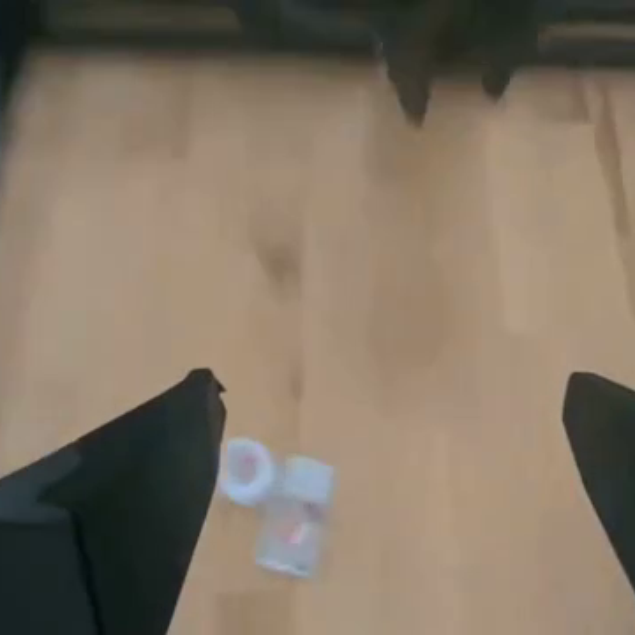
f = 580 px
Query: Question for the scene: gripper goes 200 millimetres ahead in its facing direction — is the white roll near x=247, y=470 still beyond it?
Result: No
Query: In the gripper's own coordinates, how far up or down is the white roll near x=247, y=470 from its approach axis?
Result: 125 millimetres down
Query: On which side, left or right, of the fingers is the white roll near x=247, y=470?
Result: Left
